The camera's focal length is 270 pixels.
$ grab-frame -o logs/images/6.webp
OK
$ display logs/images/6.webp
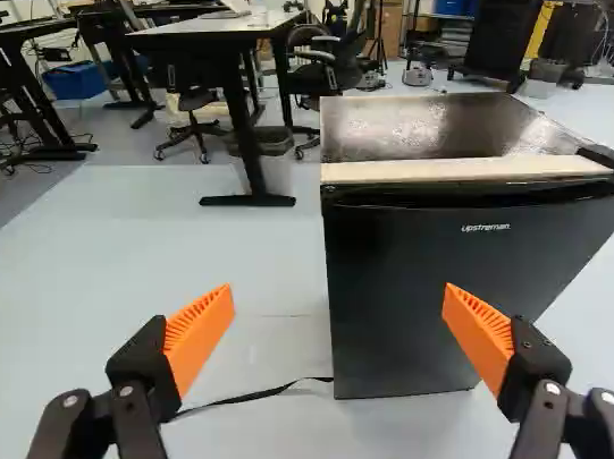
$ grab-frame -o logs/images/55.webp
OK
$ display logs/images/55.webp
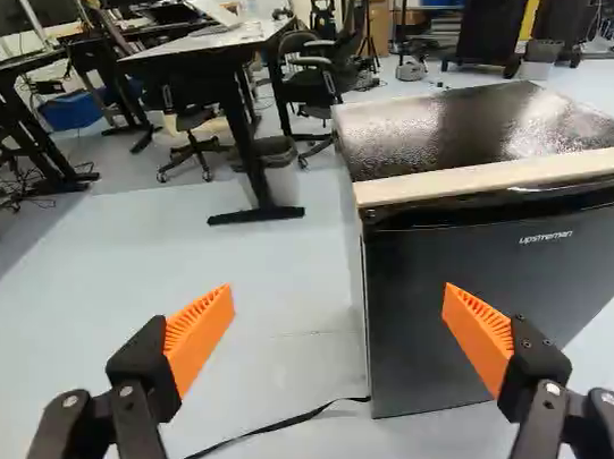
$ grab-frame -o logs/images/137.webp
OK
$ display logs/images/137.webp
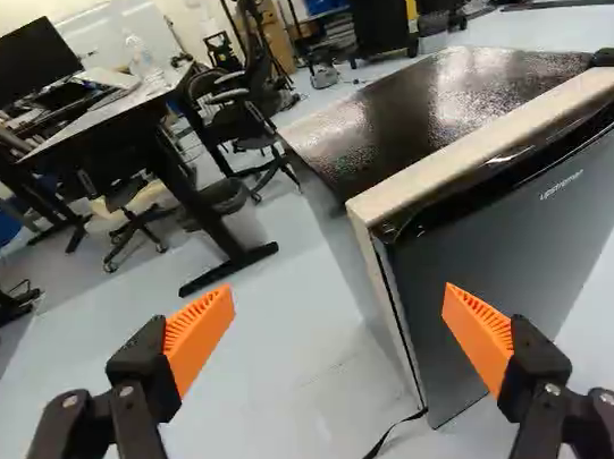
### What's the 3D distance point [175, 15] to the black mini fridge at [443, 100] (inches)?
Approximately 180.4 in.

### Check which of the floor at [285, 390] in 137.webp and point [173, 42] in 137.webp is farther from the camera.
Point [173, 42] in 137.webp.

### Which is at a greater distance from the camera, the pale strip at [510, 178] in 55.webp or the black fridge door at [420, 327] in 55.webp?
The black fridge door.

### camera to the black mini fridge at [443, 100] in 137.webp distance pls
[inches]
Approximately 15.9 in.

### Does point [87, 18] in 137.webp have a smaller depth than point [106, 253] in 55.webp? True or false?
False.

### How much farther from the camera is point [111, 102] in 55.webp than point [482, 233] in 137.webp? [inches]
131.1 in.

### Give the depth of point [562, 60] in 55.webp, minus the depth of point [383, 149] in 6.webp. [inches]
104.1 in.

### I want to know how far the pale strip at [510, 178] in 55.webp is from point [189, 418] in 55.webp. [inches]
Approximately 43.6 in.

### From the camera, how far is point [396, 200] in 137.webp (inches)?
Approximately 11.0 in.

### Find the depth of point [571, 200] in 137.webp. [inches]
Approximately 12.4 in.

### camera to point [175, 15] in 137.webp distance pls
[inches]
Approximately 144.9 in.

